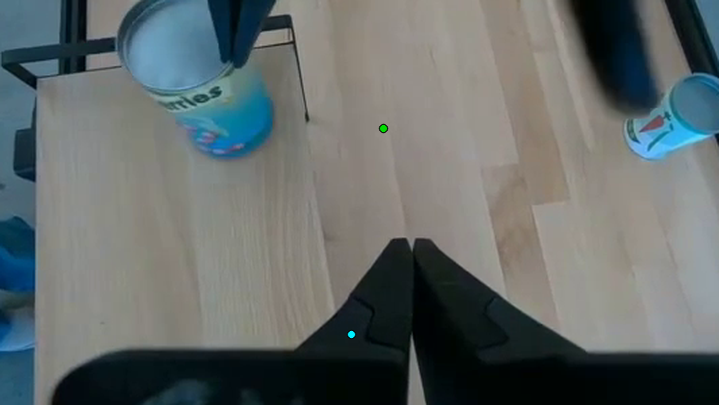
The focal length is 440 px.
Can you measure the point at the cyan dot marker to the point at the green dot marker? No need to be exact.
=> Measured in 3D, the distance from the point at the cyan dot marker to the point at the green dot marker is 444 mm.
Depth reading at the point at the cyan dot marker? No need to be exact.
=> The point at the cyan dot marker is at a depth of 61 mm.
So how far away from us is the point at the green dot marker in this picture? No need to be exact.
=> The estimated depth of the point at the green dot marker from the camera is 492 mm.
